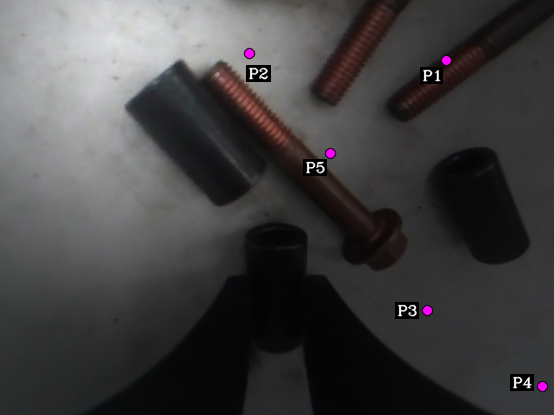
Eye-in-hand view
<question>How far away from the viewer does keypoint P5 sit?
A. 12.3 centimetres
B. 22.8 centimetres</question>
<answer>A.</answer>
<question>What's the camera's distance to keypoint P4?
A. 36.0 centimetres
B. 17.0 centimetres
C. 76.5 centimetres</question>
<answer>B.</answer>
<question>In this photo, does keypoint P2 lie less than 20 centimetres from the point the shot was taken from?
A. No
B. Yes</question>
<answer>B.</answer>
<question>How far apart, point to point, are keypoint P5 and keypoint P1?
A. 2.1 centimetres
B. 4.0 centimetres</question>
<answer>B.</answer>
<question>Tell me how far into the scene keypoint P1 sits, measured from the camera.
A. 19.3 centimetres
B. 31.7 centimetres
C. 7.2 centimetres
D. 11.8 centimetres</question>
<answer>D.</answer>
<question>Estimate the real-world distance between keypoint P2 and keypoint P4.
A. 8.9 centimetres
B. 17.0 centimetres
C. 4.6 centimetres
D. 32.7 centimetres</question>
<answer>B.</answer>
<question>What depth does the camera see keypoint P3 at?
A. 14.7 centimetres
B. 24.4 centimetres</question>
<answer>A.</answer>
